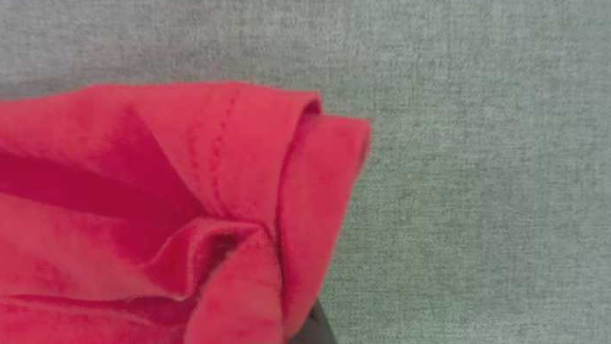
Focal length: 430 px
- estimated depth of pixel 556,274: 15 cm.
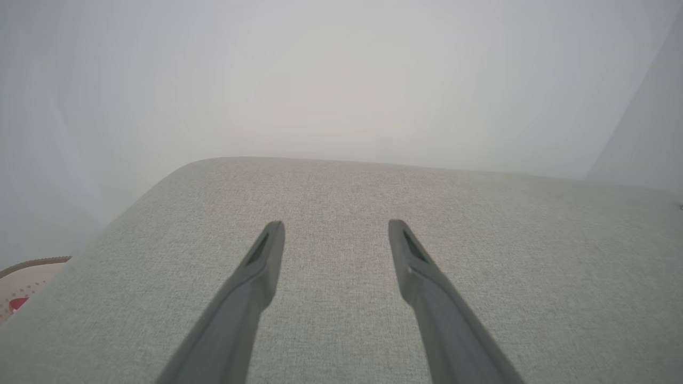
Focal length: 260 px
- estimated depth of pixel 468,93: 59 cm.
